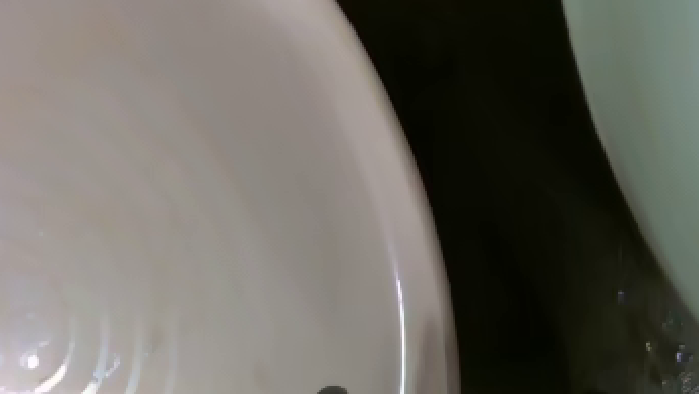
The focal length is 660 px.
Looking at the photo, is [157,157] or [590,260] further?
[157,157]

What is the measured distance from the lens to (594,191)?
95 mm

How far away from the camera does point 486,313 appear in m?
0.104

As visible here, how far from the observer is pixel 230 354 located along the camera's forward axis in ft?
0.400

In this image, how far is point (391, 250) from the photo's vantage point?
10.5 centimetres

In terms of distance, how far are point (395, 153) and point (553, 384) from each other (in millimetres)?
44

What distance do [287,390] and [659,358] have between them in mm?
63

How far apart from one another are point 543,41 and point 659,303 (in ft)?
0.141

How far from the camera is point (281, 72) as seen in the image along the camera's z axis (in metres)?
0.108

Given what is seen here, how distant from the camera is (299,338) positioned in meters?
0.116

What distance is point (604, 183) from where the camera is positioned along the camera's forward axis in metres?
0.094

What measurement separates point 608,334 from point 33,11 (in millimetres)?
113

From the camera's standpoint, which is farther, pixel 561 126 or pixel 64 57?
pixel 64 57

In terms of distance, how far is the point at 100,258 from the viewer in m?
0.130

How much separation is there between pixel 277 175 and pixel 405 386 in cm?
4.0

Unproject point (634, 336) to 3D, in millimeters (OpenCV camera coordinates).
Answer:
(44, 21, 95)

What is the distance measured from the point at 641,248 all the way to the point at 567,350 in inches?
0.78

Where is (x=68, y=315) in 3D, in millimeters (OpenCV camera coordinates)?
(-52, 22, 135)

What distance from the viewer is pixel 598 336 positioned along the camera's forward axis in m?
0.098

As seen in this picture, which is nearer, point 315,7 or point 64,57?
point 315,7

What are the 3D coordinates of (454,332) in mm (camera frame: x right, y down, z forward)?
(17, 21, 103)
